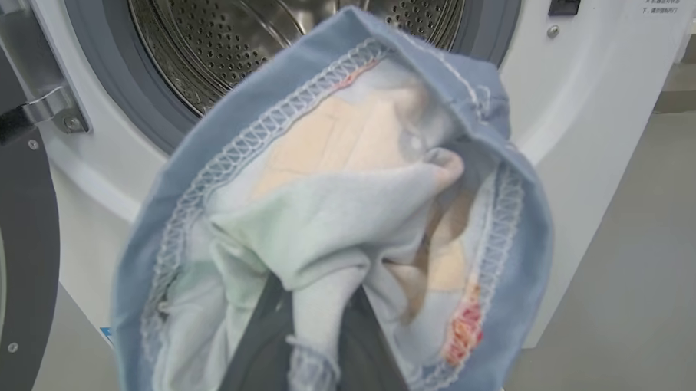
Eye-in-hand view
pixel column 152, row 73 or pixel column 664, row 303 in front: Pixel column 152, row 73.
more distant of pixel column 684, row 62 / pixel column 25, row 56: Pixel column 684, row 62.
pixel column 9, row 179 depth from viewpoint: 8.7 inches.
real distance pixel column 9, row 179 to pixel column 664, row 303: 31.6 inches.
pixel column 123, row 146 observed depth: 12.0 inches.
